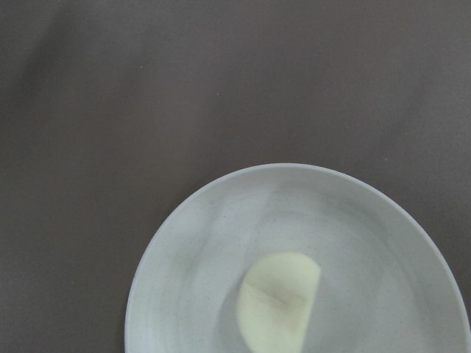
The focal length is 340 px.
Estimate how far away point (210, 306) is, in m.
0.23
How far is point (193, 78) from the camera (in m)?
0.29
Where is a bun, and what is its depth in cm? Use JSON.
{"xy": [279, 301], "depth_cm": 22.3}
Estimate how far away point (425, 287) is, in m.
0.20
